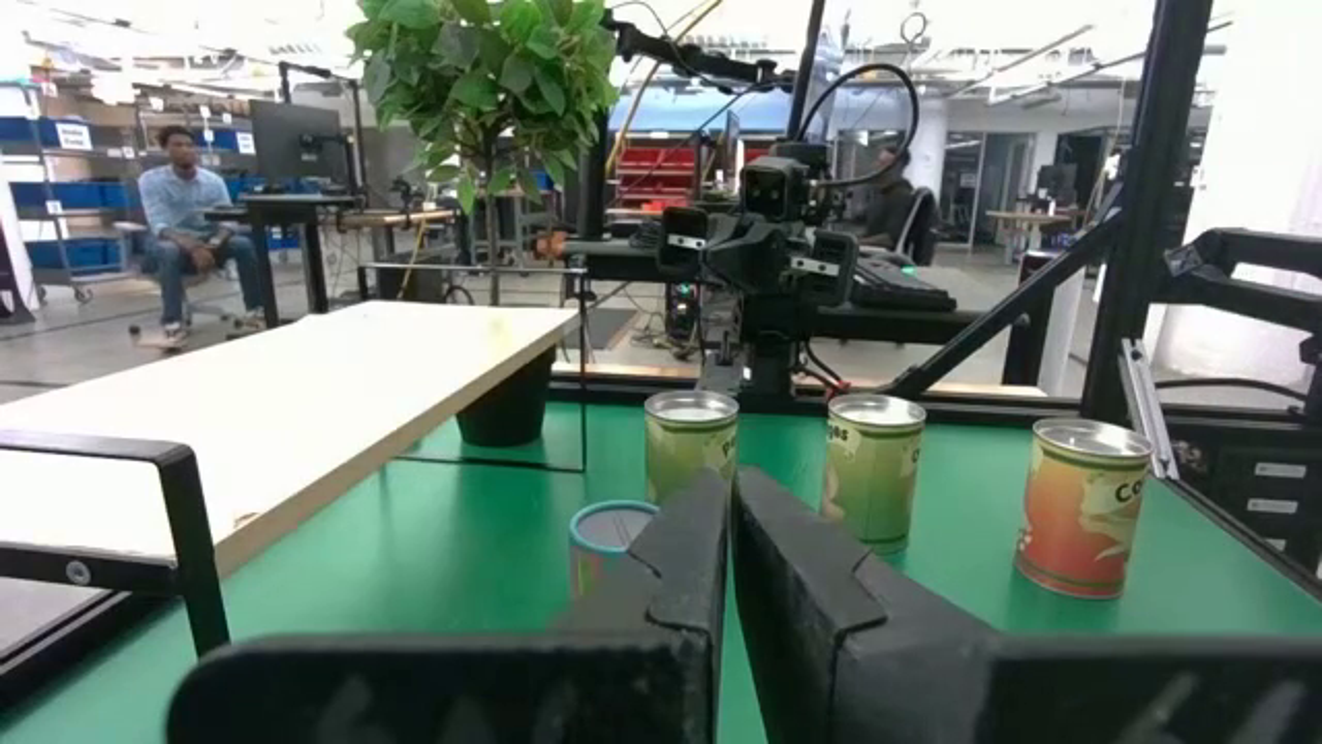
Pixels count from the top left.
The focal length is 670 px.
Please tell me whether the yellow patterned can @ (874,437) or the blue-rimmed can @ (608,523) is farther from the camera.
The yellow patterned can.
